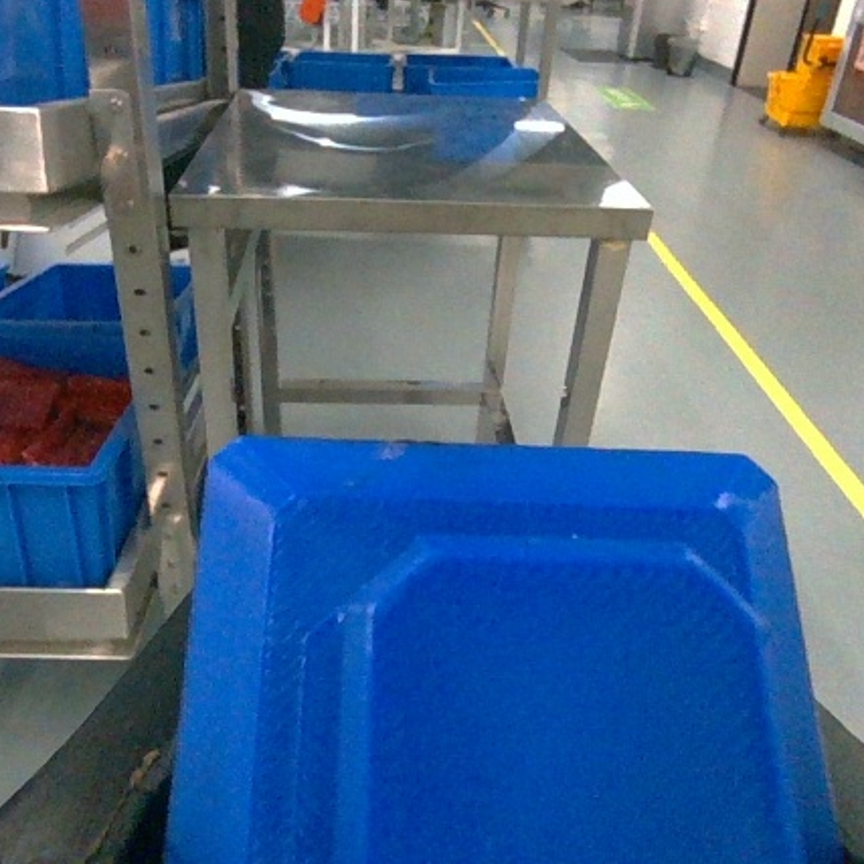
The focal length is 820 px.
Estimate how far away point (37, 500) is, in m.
0.942
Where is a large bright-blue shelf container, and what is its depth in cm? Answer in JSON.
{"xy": [468, 652], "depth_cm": 6.3}
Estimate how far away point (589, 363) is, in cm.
104.4
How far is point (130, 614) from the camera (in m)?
1.007
